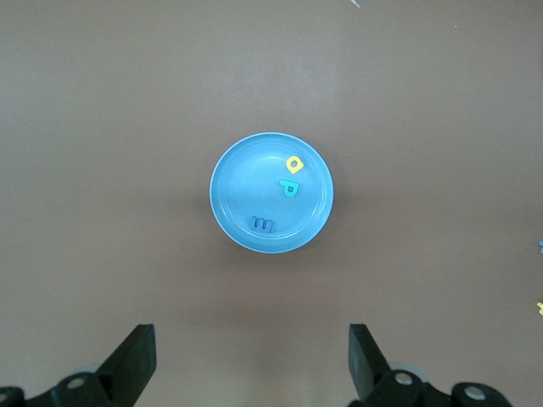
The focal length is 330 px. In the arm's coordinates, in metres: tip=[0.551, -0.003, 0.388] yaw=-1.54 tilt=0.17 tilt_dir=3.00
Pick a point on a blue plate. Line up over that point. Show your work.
Blue plate: pixel (272, 186)
Spot straight below the gripper: (274, 184)
Offset right in the picture ≈ -0.003 m
Offset up in the picture ≈ -0.005 m
Picture right, in the arm's axes = (cos(yaw), sin(yaw)) = (cos(-1.54), sin(-1.54)) = (0.031, -1.000)
Picture up, in the arm's axes = (-sin(yaw), cos(yaw)) = (1.000, 0.031)
Move = offset right · picture right + offset up · picture up = -0.003 · (0.031, -1.000) + (-0.005) · (1.000, 0.031) = (-0.005, 0.003) m
New position = tip + move = (0.551, -0.003) + (-0.005, 0.003) = (0.546, 0.000) m
Length of the move = √((-0.005)² + 0.003²) = 0.006 m
Lined up to begin with (within 0.02 m)? 0.006 < 0.02, so yes
